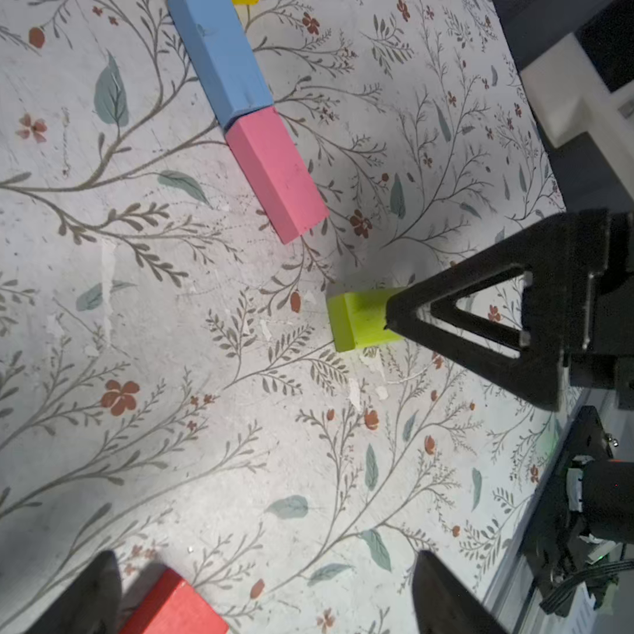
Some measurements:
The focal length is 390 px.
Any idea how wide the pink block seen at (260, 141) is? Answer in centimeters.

It measures about 3.1cm.

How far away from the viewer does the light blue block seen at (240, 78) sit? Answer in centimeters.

Somewhere near 19.4cm.

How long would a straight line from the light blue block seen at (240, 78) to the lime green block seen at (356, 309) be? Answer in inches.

Roughly 4.9in in a straight line.

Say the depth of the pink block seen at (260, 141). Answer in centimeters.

It's roughly 19.6cm from the lens.

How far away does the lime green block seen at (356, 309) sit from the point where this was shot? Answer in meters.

0.217m from the camera.

